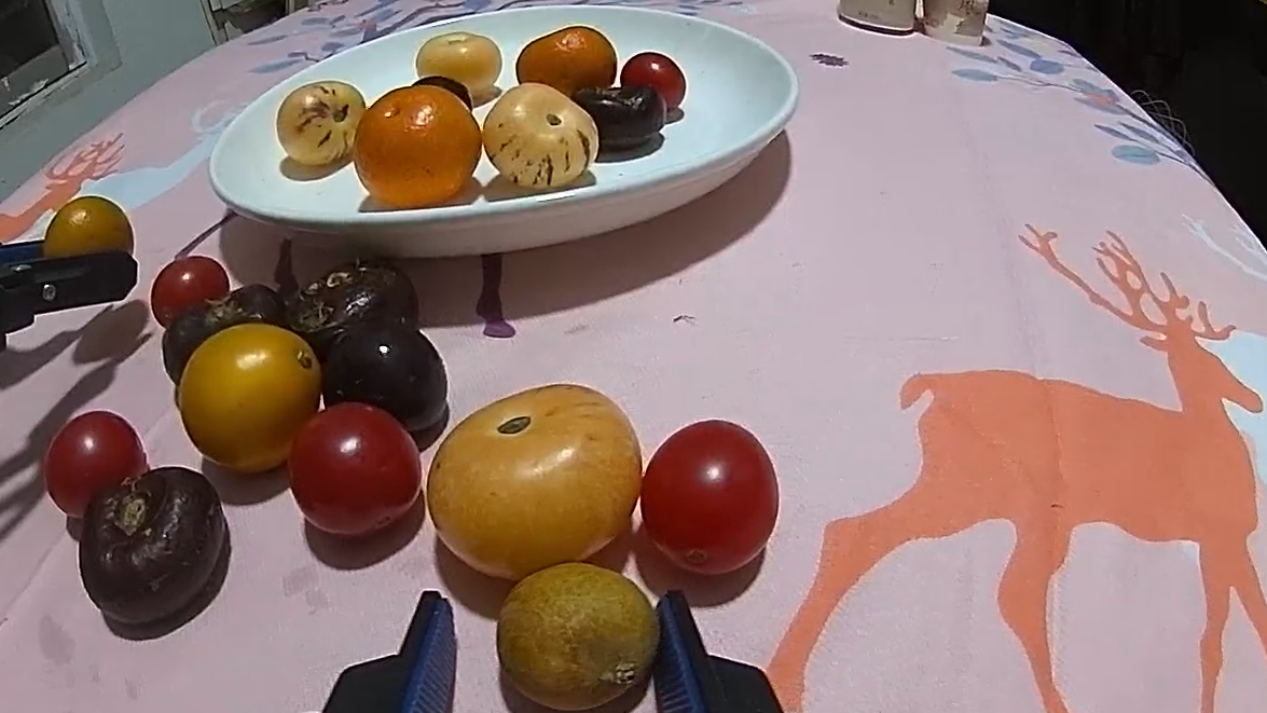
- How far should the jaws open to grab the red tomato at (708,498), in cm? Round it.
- approx. 3 cm
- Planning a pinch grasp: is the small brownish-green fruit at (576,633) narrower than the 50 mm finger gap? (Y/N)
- Y
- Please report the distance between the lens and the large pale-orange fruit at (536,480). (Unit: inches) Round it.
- approx. 5 in
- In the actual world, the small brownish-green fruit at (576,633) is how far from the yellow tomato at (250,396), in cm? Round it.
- approx. 10 cm
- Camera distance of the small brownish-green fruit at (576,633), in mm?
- approx. 108 mm
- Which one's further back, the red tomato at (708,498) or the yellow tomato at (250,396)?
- the yellow tomato
